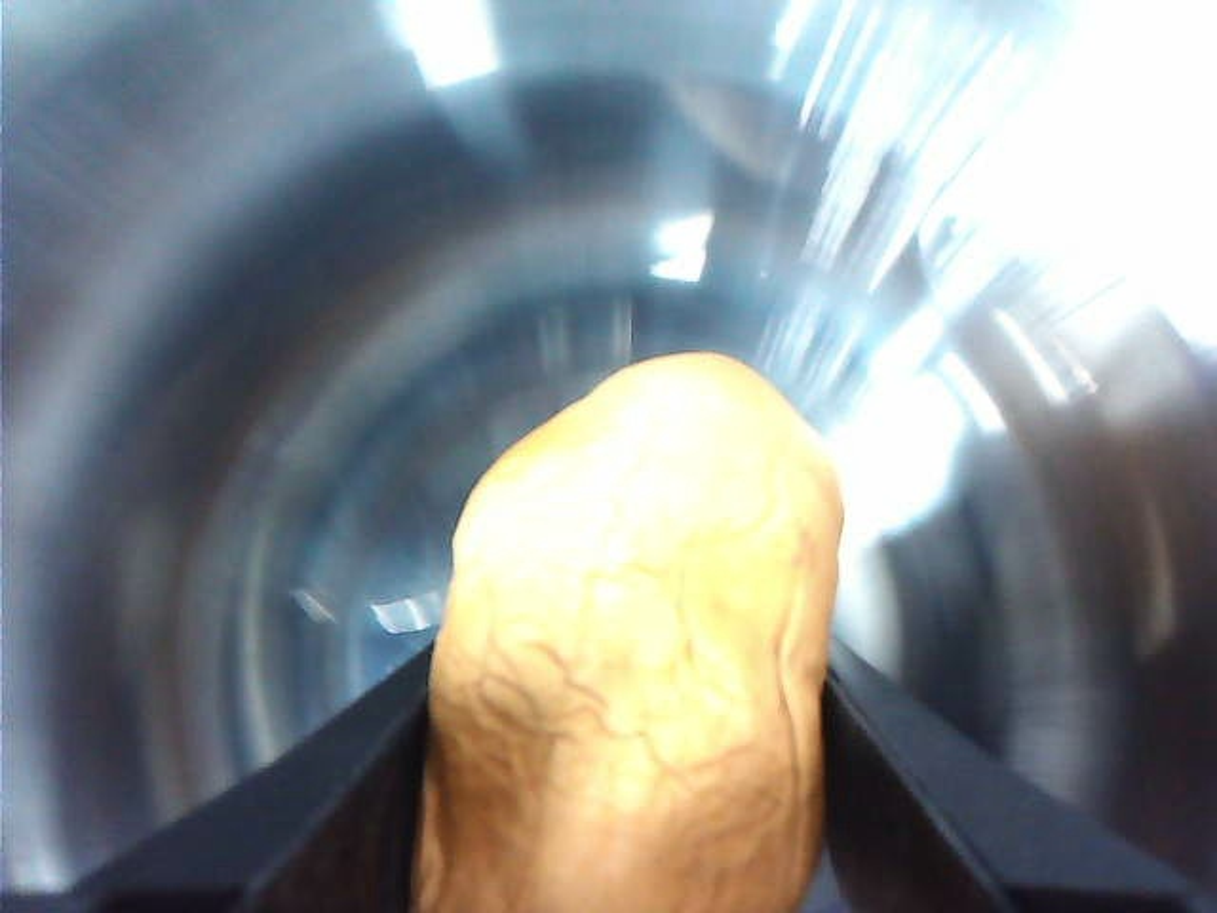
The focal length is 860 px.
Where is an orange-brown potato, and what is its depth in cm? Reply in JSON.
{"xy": [628, 759], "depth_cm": 8.2}
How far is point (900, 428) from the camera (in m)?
0.19
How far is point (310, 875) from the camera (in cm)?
7.5
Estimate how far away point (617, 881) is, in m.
0.08
